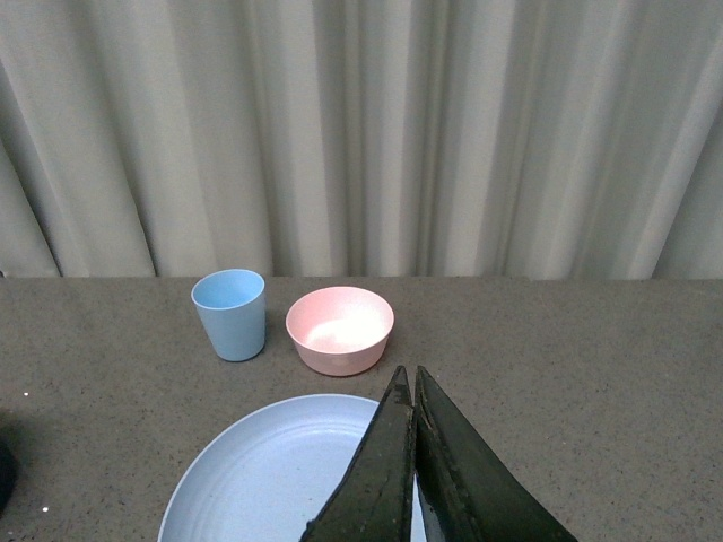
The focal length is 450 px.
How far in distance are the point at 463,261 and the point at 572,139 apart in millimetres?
216

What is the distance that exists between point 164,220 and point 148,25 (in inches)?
9.75

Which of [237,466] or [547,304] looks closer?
[237,466]

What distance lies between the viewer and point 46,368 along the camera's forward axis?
503 mm

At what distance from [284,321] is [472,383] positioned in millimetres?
245

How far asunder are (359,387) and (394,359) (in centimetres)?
5.9

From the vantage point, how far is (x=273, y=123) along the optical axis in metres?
0.58

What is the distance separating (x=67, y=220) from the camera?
0.61 meters

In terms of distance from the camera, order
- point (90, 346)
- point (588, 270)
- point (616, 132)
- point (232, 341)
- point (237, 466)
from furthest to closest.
point (588, 270)
point (616, 132)
point (90, 346)
point (232, 341)
point (237, 466)

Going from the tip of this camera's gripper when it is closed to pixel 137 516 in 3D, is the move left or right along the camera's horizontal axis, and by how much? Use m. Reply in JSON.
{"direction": "left", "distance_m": 0.187}

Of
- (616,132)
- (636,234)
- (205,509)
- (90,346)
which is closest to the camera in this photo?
(205,509)

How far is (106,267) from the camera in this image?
0.66 meters

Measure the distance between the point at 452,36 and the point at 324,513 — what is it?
0.58 metres

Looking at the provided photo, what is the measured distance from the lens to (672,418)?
0.43 metres

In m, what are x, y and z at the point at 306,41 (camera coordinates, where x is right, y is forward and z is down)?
(-0.062, 0.502, -0.264)

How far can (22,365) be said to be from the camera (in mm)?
509

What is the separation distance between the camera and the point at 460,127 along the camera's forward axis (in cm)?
57.4

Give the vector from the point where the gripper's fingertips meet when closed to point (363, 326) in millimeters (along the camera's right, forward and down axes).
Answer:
(-6, 446, 39)

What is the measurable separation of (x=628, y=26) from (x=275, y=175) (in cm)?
45.8

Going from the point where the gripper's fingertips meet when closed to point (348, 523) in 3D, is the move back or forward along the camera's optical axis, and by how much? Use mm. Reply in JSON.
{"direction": "back", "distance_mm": 41}

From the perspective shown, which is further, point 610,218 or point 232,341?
point 610,218

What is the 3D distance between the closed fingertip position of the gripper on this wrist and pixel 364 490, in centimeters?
3.7

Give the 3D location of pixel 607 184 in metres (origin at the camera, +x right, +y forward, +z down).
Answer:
(0.347, 0.633, -0.130)

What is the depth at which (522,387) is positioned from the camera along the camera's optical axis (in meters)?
0.47

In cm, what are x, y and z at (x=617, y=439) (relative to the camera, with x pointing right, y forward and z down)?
(23.7, 41.4, 15.2)

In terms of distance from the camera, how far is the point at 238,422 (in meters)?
0.39

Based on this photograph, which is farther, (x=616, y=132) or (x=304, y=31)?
(x=616, y=132)
